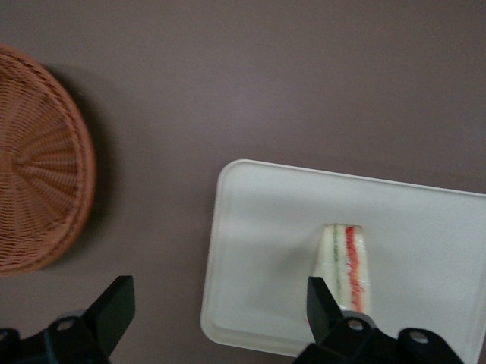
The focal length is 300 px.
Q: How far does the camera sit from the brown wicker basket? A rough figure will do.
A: 39 cm
